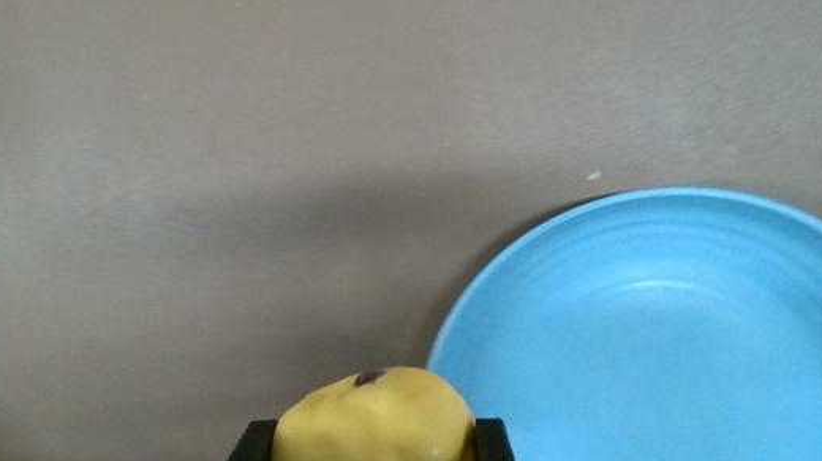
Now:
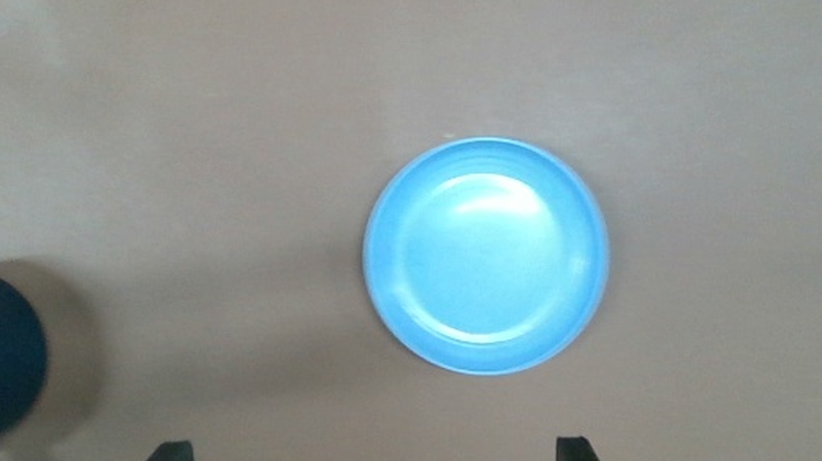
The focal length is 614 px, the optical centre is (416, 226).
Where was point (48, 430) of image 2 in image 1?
out of view
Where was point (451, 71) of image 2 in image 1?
[597, 45]
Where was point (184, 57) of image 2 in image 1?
[90, 33]
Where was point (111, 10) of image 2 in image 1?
out of view
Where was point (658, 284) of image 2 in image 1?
out of view
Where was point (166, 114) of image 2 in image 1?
[66, 138]
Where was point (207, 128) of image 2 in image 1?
[134, 163]
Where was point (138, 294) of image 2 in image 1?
[35, 445]
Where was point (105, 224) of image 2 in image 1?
out of view
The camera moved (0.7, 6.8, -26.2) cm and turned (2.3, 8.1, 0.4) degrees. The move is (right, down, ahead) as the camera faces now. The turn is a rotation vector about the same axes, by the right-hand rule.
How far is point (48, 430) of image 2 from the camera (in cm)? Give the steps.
In image 1: out of view, so can't triangulate
Depth by eye ≈ 55.4 cm
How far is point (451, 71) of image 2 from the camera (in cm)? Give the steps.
In image 1: (597, 45)
Lens distortion: small
With the camera's turn undone = (597, 45) rotated by (-2.3, -8.1, -0.4) degrees = (503, 76)
Disparity in x = 503 - 451 = 52 px
Pixels from centre = 503 - 416 = 87 px
Depth = (focal length × move right - pixels from centre × move ahead) / disparity = (614 × 0.7 - 87 × (-26.2)) / 52 = (429.8 - (-2279.4)) / 52 = 2709.2 / 52 = 52.1 cm
